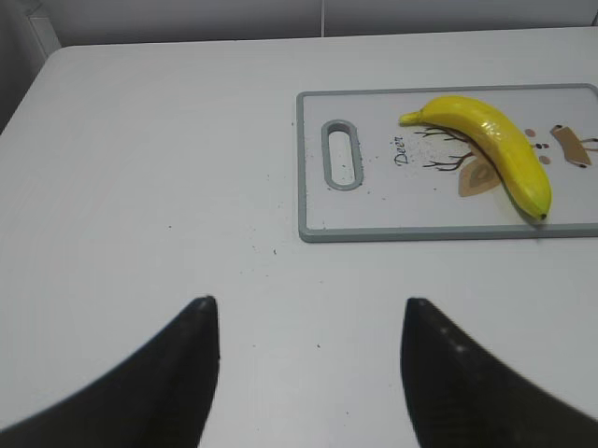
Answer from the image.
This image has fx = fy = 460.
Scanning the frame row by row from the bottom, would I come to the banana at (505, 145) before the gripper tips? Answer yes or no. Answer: No.
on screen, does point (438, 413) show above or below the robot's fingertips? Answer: Below.
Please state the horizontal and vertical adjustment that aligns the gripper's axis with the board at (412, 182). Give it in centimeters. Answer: 10.7 centimeters right and 6.2 centimeters down.
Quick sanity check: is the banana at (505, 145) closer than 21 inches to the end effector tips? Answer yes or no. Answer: Yes.
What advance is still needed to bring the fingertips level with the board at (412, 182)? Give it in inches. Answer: About 13.3 inches.
